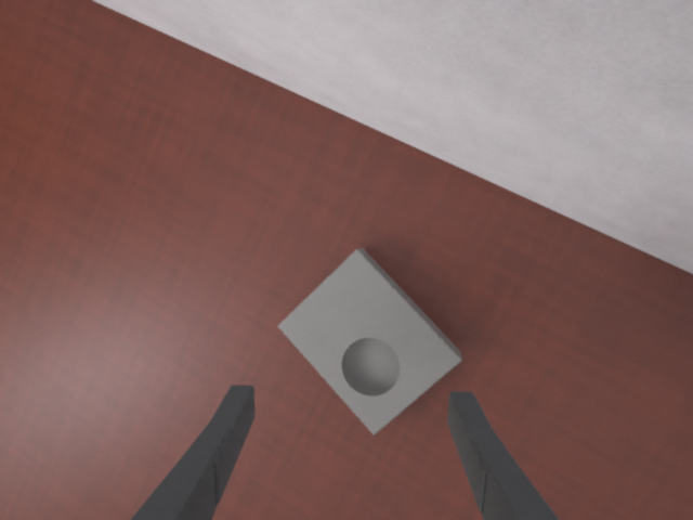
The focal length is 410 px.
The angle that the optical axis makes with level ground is 78°.
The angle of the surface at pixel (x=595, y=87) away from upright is 0°.
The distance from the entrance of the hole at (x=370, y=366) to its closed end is 0.007 meters.
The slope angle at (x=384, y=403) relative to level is 0°.
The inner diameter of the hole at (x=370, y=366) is 0.024 meters.
